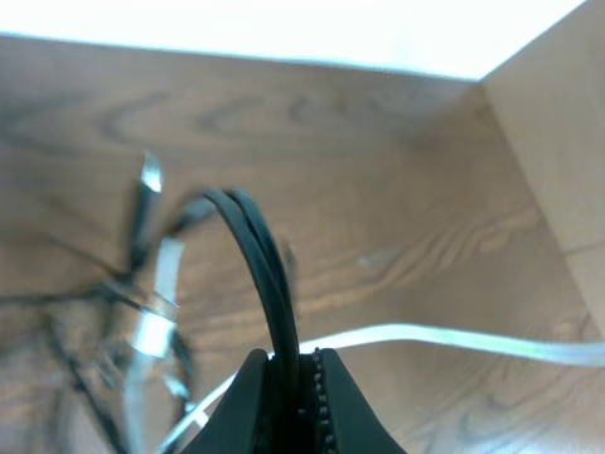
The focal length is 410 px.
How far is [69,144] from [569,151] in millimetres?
850

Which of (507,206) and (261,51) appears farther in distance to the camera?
(507,206)

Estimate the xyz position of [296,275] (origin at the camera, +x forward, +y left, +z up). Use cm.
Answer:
(46.2, 0.7, -5.5)

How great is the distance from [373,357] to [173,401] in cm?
23.5

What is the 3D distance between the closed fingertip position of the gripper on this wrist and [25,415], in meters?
0.296

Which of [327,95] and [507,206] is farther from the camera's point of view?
[507,206]

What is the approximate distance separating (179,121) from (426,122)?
45.5cm

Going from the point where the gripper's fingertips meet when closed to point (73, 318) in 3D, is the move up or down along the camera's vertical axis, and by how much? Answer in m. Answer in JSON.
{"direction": "down", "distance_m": 0.041}

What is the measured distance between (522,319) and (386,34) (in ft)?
1.653

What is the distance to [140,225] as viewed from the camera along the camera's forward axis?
385 mm

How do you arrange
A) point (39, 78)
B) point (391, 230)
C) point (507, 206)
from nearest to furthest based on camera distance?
point (39, 78) → point (391, 230) → point (507, 206)

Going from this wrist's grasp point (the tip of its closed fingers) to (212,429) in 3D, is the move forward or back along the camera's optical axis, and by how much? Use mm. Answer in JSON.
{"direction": "back", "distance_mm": 35}

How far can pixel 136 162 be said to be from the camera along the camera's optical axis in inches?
15.95

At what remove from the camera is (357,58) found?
0.656 metres

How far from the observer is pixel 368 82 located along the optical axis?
67.5 centimetres

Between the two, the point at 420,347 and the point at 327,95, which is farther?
the point at 327,95

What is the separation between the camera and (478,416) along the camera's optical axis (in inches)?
21.28

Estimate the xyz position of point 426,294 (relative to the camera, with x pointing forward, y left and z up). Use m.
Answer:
(0.569, -0.171, -0.093)

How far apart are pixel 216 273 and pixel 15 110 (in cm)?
23.3

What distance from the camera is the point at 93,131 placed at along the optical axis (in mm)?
392

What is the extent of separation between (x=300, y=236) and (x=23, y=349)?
288 millimetres

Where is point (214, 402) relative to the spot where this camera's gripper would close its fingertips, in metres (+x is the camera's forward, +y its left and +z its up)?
(0.270, 0.076, -0.124)

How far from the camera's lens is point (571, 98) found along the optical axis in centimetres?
78.0

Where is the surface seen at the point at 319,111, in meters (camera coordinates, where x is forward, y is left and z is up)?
(0.582, -0.024, 0.164)

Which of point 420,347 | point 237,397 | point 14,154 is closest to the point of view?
point 237,397

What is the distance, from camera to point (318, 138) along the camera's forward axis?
561 mm

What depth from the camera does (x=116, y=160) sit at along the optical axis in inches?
15.51
